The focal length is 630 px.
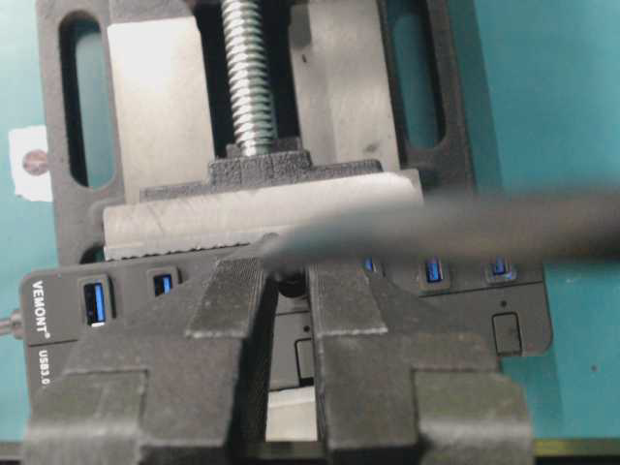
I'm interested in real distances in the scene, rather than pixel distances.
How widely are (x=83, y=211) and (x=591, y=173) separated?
0.203 metres

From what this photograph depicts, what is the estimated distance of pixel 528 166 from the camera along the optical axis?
0.257 metres

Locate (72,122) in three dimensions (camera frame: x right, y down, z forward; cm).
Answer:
(-9.2, -4.6, 24.8)

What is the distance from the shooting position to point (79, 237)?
241 millimetres

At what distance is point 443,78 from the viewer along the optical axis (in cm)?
24.9

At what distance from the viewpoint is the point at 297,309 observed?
195 mm

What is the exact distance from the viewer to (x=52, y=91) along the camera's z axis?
0.246 metres

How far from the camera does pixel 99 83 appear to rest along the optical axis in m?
0.257

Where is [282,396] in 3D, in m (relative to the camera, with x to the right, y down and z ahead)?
(-0.007, 0.049, 0.195)

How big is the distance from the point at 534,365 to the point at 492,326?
6.7 centimetres

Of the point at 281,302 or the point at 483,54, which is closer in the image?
the point at 281,302

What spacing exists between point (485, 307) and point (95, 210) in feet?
0.484

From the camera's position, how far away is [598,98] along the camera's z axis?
10.24 inches

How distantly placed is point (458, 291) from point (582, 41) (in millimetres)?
135

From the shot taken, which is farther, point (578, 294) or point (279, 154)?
point (578, 294)

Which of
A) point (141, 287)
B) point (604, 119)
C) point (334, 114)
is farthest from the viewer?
point (604, 119)

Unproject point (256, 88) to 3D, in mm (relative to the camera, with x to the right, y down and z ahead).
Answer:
(-17, -51, 212)

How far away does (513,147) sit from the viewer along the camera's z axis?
25.7 centimetres

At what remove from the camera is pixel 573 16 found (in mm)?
262

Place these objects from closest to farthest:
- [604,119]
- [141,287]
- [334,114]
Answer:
[141,287] < [334,114] < [604,119]

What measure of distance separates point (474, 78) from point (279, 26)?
83mm

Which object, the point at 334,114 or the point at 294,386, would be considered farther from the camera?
the point at 334,114
